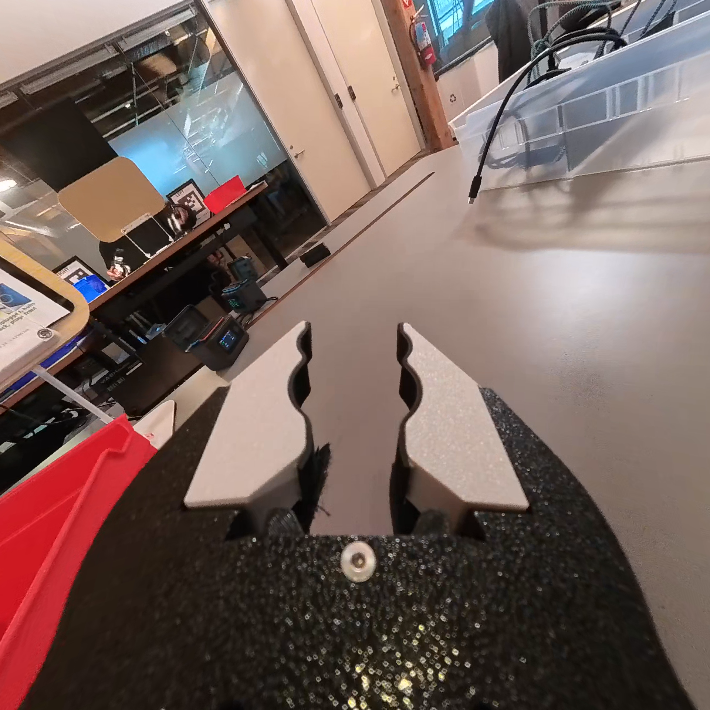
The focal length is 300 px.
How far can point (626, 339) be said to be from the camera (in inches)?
6.99

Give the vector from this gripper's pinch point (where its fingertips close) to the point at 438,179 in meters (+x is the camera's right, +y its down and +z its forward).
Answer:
(0.171, -0.343, 0.457)

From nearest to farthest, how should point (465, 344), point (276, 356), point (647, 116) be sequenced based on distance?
point (276, 356) → point (465, 344) → point (647, 116)

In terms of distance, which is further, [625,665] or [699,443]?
[699,443]

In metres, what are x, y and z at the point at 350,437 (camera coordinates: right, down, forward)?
(-0.003, 0.063, 0.229)

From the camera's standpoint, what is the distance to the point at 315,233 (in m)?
4.189

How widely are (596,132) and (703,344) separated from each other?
0.870ft

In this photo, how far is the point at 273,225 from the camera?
3888 millimetres

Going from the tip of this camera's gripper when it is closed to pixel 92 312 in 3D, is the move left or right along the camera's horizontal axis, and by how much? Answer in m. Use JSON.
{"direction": "left", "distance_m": 1.248}

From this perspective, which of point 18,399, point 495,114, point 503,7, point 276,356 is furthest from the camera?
point 503,7

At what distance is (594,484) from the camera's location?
0.446 ft

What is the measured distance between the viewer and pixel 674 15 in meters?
0.331

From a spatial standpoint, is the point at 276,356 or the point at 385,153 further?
the point at 385,153

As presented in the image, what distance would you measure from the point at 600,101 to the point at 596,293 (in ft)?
0.694

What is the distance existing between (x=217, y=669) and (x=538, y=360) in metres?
0.213

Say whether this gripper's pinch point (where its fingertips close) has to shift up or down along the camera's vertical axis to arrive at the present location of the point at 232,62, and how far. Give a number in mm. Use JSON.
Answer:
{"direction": "up", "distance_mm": 3099}

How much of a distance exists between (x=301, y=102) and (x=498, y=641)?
4.838 metres

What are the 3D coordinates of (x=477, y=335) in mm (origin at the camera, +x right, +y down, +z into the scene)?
(99, -16, 240)

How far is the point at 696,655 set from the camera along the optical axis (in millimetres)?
93

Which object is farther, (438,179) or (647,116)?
(438,179)

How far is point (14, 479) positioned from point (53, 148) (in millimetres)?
1846

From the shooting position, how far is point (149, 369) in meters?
0.564

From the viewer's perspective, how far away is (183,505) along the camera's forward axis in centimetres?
6.2

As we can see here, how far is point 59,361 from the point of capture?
133.9cm

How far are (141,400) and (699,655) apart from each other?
68.5 centimetres

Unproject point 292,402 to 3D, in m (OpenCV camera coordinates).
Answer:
(-0.018, 0.014, 0.087)

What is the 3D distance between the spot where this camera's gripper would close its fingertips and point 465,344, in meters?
0.125
